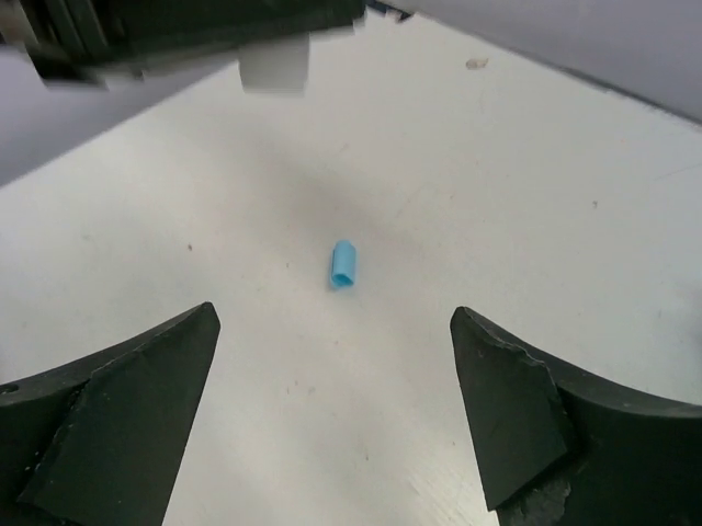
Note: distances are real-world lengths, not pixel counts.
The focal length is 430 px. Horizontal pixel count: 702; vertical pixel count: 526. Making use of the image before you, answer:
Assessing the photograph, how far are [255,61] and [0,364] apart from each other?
0.388m

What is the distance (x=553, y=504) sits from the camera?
7.9 centimetres

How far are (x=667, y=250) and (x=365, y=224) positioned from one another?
279 mm

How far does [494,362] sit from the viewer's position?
11.0 centimetres

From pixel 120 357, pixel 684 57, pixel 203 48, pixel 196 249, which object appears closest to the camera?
pixel 120 357

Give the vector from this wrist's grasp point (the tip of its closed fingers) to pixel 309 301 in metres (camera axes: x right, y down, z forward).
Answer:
(-0.031, 0.013, 0.238)

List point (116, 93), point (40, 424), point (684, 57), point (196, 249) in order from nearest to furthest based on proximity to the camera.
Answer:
point (40, 424)
point (196, 249)
point (684, 57)
point (116, 93)

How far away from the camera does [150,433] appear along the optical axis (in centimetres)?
10.3

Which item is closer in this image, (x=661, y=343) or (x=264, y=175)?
(x=661, y=343)

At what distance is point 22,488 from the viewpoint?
0.214ft

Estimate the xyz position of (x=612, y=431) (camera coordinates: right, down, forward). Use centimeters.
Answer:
(3.7, 2.3, 6.1)

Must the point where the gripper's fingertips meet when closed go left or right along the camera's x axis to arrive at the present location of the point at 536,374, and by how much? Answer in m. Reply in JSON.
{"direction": "right", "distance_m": 0.045}

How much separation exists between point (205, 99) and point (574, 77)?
1.611 ft

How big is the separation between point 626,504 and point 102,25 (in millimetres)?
155

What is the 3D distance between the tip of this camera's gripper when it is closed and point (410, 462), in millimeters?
206

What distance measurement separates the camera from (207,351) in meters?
0.144

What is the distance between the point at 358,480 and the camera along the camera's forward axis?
0.996 feet

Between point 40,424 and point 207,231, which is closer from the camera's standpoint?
point 40,424

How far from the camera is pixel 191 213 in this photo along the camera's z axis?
46.0 cm

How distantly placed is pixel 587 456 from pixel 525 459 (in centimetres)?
2.6

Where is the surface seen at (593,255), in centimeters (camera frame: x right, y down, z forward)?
(22.2, -1.3, 39.1)

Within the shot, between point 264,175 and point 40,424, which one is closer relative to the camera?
point 40,424

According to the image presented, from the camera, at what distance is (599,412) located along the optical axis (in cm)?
6.4

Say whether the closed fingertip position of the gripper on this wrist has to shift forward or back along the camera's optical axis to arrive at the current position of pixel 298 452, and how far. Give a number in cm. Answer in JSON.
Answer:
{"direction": "forward", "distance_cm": 16.8}

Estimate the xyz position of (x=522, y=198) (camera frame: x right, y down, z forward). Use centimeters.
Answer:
(17.4, -7.2, 43.5)

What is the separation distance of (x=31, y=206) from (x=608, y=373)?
608mm

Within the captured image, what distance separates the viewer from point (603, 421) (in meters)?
0.063
